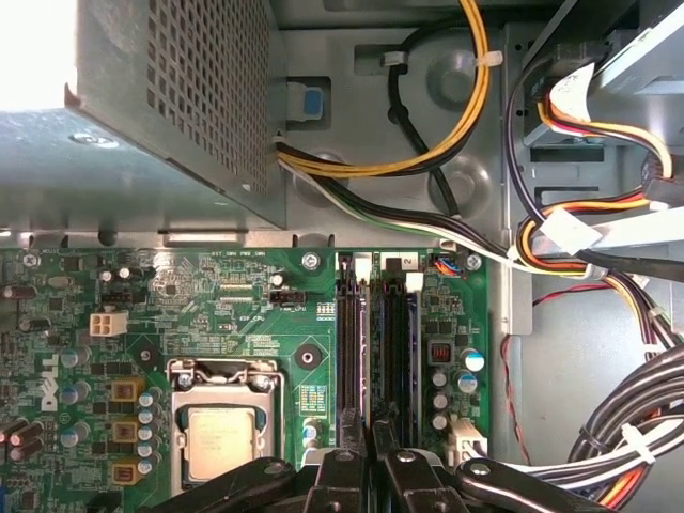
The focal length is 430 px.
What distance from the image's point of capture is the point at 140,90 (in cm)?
6.8

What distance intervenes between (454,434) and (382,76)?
0.164m

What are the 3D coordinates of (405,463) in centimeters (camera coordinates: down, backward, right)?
(5.0, -10.5, 1.6)

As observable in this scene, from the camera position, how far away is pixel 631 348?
200 millimetres

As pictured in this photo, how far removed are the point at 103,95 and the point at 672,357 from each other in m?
0.165

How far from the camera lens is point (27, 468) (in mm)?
195

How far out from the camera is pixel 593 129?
0.123m

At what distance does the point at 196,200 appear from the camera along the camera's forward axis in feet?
0.391

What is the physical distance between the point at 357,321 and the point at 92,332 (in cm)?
11.6

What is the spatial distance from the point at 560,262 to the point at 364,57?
5.12 inches

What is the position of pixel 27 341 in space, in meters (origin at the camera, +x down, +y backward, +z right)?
(0.037, -0.197, -0.147)

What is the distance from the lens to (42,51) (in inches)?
2.04

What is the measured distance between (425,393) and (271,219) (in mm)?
97

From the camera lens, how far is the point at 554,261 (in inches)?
6.63

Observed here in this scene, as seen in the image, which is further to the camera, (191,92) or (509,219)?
(509,219)

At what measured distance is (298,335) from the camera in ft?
0.627

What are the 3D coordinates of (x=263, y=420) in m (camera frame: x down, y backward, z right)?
(0.070, -0.187, -0.034)

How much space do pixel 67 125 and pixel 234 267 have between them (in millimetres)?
138

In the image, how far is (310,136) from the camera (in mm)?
204

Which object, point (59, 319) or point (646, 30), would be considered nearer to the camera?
point (646, 30)

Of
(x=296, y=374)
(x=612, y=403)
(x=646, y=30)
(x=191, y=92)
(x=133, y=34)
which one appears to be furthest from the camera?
(x=296, y=374)

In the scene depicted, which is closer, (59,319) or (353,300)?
(353,300)

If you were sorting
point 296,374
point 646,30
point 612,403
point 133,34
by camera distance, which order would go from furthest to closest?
point 296,374
point 612,403
point 646,30
point 133,34
